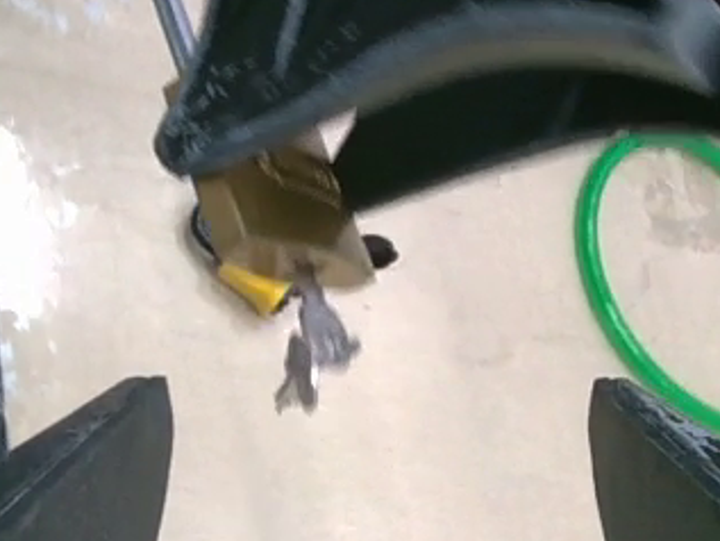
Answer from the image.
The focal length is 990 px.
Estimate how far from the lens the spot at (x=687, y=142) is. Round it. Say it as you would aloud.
twenty-six inches
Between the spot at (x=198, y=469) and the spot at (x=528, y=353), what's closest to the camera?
the spot at (x=198, y=469)
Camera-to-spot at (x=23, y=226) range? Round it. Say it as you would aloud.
nineteen inches
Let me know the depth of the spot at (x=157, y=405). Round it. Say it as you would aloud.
five inches
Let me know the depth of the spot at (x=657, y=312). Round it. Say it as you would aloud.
twenty-four inches
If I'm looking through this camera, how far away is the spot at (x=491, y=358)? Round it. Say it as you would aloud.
twenty-two inches
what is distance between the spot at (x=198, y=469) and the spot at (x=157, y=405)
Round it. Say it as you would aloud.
fourteen inches
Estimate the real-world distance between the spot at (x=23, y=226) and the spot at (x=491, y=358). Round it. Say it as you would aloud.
ten inches
